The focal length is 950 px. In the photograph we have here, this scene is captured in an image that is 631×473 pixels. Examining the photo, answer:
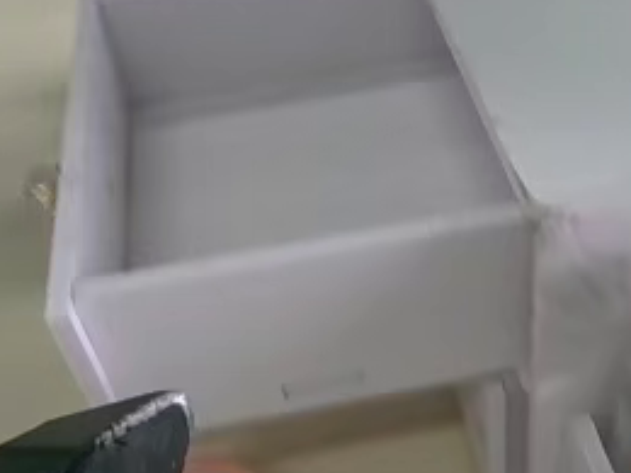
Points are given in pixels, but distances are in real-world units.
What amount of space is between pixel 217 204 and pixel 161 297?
81mm

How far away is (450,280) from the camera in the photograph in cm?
21.8

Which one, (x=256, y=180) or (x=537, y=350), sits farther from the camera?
(x=256, y=180)

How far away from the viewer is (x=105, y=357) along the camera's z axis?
215 millimetres

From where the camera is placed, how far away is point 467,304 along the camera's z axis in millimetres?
223

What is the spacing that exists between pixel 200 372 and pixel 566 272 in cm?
8.7

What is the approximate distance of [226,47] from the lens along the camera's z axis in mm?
322

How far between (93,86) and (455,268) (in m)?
0.120

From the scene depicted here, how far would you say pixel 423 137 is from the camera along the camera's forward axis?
30.0 centimetres

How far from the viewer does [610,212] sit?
19.4 cm

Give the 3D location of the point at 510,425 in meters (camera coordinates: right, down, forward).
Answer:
(0.054, 0.052, 0.258)

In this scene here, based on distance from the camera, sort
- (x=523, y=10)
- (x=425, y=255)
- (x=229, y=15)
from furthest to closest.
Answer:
1. (x=229, y=15)
2. (x=523, y=10)
3. (x=425, y=255)

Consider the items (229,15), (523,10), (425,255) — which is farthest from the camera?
(229,15)

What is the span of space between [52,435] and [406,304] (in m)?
0.146

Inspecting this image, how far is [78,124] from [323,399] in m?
0.092

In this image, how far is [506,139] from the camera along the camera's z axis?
22.1cm

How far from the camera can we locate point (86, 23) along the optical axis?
0.962 feet

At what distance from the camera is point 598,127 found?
0.217 metres

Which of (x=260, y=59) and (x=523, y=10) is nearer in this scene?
(x=523, y=10)

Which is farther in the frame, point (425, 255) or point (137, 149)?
point (137, 149)

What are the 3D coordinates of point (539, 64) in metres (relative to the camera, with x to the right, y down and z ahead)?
(0.057, -0.044, 0.242)

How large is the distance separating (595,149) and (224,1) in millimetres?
147

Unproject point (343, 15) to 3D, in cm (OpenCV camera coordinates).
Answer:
(1.0, -7.2, 32.1)
